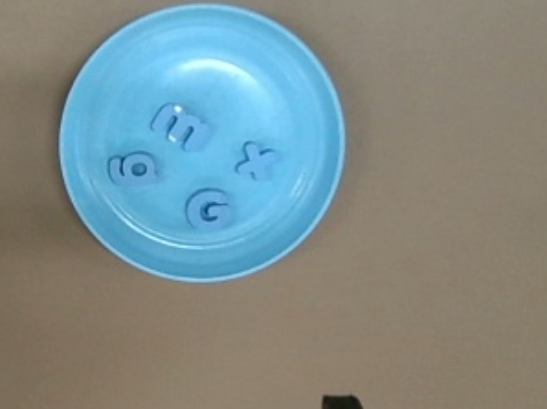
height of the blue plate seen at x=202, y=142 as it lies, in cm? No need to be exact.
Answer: Roughly 2 centimeters.
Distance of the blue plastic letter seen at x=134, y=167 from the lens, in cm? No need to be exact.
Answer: Roughly 52 centimeters.
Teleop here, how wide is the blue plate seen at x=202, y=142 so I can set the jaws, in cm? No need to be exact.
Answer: Roughly 20 centimeters.
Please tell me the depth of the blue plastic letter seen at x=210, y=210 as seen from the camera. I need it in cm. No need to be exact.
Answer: Roughly 52 centimeters.
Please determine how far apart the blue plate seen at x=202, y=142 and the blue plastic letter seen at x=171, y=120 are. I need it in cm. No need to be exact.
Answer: Roughly 3 centimeters.
